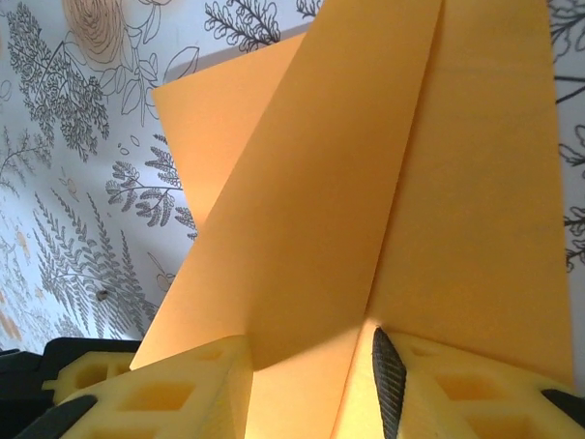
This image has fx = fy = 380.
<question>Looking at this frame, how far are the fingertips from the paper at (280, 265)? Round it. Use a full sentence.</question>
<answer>The distance from the fingertips to the paper at (280, 265) is 1 inch.</answer>
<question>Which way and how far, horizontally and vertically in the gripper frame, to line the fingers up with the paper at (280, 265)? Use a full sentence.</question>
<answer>Aligning the claw with the paper at (280, 265) in the gripper's frame takes 0.3 inches to the left and 0.8 inches up.</answer>
